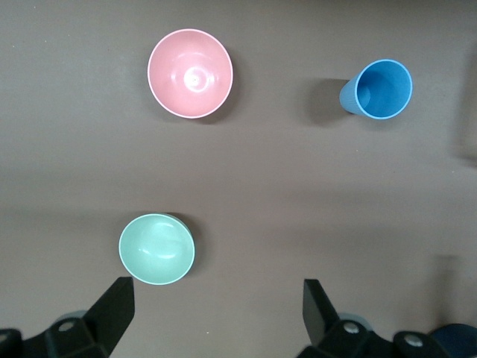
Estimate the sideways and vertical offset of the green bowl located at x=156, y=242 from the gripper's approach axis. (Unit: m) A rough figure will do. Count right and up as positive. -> (-0.15, -0.11)
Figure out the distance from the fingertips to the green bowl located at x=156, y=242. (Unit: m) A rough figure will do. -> 0.43
